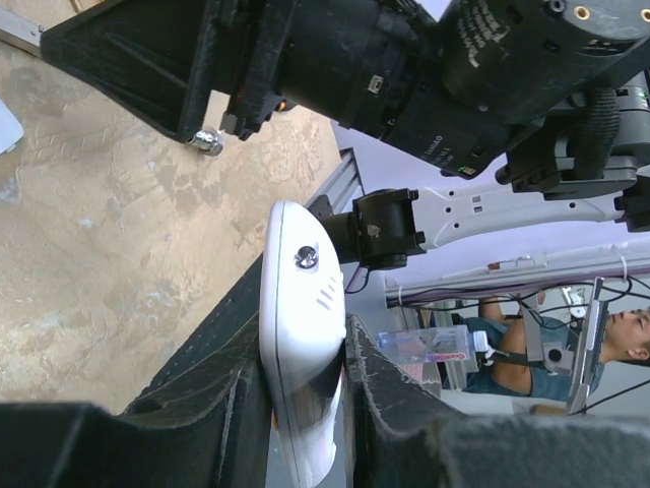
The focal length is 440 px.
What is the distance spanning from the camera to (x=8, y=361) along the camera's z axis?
211 mm

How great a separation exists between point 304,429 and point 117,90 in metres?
0.165

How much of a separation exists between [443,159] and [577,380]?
633 mm

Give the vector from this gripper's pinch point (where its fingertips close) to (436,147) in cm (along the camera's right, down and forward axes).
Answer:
(5.6, -7.0, 5.2)

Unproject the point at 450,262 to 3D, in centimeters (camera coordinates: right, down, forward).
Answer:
(24.4, 3.7, 84.3)

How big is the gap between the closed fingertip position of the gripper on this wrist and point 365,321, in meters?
0.586

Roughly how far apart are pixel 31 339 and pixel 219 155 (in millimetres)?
232

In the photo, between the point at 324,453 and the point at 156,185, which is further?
the point at 156,185

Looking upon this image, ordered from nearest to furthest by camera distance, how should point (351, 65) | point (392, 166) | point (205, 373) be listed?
point (205, 373) → point (351, 65) → point (392, 166)

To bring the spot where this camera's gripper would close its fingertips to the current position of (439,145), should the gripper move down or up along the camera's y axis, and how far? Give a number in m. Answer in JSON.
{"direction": "up", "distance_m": 0.071}

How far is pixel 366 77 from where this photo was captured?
0.186 m

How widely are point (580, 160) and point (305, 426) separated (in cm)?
16.9

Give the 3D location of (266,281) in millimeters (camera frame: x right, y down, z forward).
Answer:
(-14, 9, 104)

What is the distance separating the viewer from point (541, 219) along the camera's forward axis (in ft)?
1.420

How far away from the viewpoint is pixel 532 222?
0.436 meters

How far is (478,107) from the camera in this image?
172 mm

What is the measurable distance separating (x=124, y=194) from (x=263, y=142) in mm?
224

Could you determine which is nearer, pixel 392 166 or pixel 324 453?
pixel 324 453

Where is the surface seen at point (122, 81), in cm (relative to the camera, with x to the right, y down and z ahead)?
(-9.0, -7.2, 19.5)

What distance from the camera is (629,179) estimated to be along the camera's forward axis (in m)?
0.207

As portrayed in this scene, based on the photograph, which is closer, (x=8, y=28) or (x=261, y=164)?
(x=8, y=28)

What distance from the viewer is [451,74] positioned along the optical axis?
167 mm

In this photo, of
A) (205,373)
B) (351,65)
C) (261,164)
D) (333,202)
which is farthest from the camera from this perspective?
(333,202)

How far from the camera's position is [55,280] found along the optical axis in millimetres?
239

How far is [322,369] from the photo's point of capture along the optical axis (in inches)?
4.10

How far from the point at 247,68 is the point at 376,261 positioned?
34.1cm

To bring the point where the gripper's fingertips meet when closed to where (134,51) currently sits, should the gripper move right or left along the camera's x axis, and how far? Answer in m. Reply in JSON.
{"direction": "left", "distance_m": 0.076}
